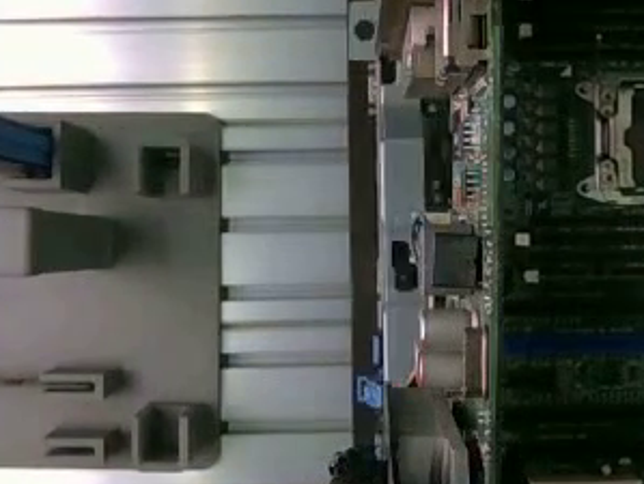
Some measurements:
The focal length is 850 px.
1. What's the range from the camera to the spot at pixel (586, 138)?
about 47.1 centimeters
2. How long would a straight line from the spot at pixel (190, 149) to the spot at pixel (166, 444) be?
about 16.3 centimeters
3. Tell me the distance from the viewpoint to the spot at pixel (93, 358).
about 50.4 centimeters
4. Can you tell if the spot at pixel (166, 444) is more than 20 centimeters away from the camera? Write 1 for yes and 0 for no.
1
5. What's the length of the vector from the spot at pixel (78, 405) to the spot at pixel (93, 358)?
about 2.8 centimeters
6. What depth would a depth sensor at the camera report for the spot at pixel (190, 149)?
about 46.3 centimeters
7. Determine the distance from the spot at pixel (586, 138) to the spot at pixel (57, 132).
about 29.2 centimeters
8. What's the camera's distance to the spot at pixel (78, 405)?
about 50.2 centimeters
